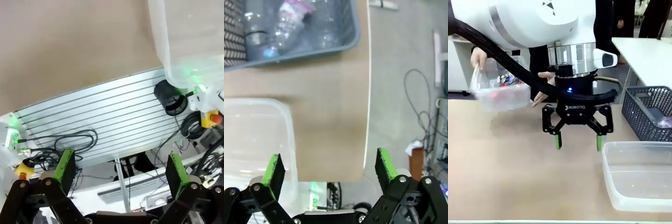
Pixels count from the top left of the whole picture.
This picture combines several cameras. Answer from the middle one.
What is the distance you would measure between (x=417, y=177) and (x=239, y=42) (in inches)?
65.75

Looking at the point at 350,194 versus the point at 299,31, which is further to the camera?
the point at 350,194

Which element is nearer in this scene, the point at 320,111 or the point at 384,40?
the point at 320,111

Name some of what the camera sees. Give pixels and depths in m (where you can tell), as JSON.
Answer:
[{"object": "dark lattice basket", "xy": [226, 42], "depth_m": 0.233}, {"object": "clear basket", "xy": [231, 135]}]

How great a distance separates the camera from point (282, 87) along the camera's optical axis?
340 mm

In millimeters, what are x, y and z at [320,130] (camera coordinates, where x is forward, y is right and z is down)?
(365, -34, 41)

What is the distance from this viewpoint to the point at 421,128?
131.7cm

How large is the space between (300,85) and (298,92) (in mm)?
16

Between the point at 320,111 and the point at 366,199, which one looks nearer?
the point at 320,111

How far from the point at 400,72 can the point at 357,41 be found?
3.631ft

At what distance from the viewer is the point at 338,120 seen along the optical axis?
363 mm

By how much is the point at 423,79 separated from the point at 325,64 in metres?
1.153

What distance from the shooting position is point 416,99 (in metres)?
1.254

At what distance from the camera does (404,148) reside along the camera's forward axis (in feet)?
4.402

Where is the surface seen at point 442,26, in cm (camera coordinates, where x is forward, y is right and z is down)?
(111.3, 91.6, -73.2)

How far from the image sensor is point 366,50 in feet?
1.113

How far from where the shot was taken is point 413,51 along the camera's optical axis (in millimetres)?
1165

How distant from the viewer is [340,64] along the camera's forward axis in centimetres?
34.1
